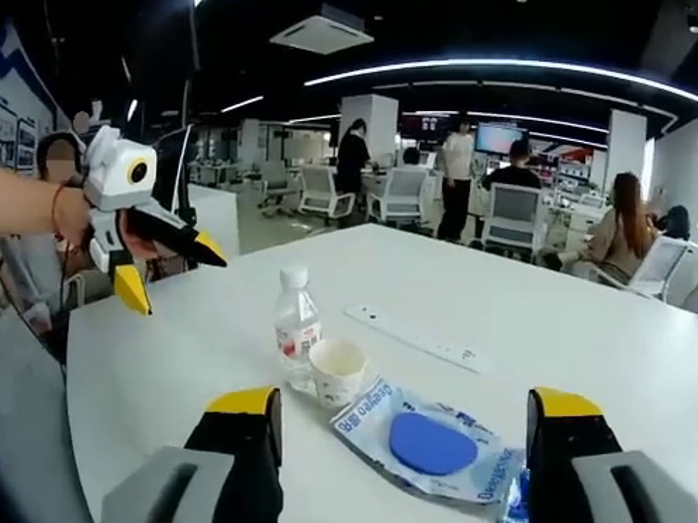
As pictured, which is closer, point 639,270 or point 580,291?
point 580,291

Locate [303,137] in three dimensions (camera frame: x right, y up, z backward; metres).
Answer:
(-0.951, 2.397, -5.375)

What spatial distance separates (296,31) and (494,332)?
354.8cm

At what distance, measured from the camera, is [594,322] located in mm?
503

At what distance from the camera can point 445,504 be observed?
0.217 metres

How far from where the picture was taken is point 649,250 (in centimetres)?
91.6

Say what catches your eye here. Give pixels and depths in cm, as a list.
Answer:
- packet [427,440]: 29.1 cm
- cup [338,370]: 33.1 cm

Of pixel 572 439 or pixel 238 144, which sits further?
pixel 238 144

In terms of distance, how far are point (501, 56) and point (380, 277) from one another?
13.653ft

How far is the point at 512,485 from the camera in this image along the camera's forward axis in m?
0.197

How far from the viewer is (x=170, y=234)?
28.6 centimetres

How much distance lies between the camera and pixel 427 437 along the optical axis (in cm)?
29.4

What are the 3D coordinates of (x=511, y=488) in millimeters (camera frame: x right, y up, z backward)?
(148, -230, -195)

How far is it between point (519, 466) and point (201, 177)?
5886 millimetres

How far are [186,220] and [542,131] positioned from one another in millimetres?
6244

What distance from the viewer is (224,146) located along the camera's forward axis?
5.213 metres

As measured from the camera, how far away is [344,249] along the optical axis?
963mm

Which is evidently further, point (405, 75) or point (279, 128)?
point (279, 128)
